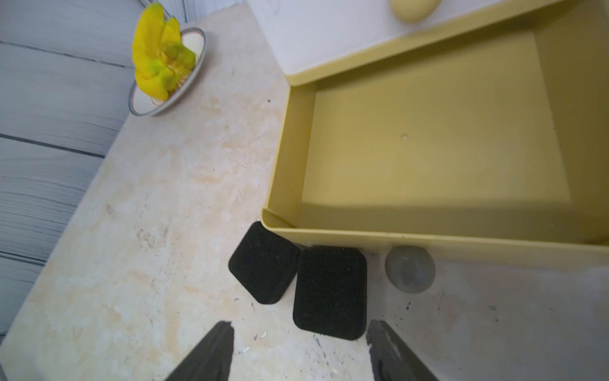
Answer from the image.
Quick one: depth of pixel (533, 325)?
It's roughly 12.5 centimeters from the lens.
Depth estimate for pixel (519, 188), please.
Roughly 14.7 centimeters.
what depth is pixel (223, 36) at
Estimated at 40.3 centimeters.
